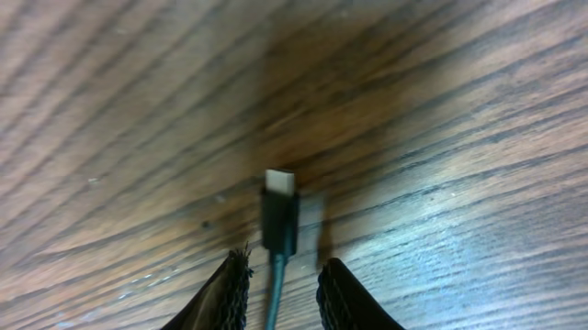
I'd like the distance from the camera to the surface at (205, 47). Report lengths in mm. The camera is 78 mm from the surface at (205, 47).
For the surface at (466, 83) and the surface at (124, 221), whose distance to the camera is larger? I'd go with the surface at (124, 221).
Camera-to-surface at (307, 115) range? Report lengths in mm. Roughly 82 mm from the viewpoint.
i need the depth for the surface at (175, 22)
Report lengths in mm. I'd estimate 76 mm.
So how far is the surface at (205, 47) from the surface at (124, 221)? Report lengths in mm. roughly 67 mm
